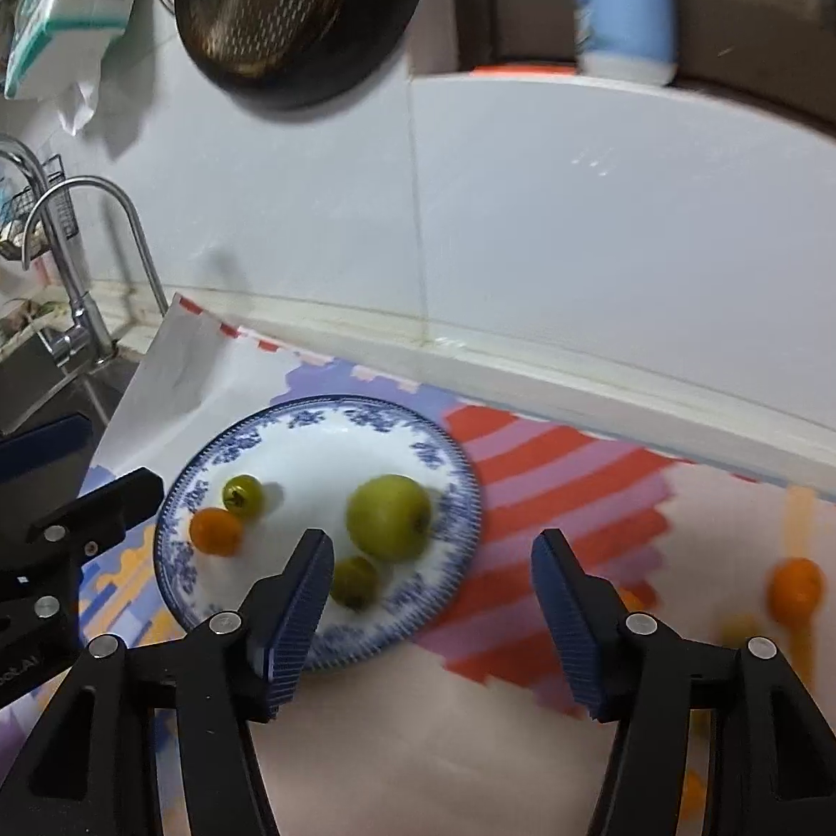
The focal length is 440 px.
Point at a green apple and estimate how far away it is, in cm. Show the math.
Location: (388, 510)
Endpoints: (384, 560), (392, 474)
Size in pixels = sqrt((392 - 384)**2 + (560 - 474)**2) = 86 px
True size ~ 4.8 cm
Distance from the camera = focal length * true size / size in pixels = 440 * 4.8 / 86 = 24.6 cm
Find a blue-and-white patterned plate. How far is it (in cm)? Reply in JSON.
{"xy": [312, 449], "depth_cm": 31.5}
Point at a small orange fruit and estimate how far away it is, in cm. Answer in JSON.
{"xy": [213, 529], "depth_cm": 23.8}
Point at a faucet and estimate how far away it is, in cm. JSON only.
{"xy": [63, 346], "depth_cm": 43.0}
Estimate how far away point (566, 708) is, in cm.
17.5
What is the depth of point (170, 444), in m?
0.346
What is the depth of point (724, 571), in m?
0.218
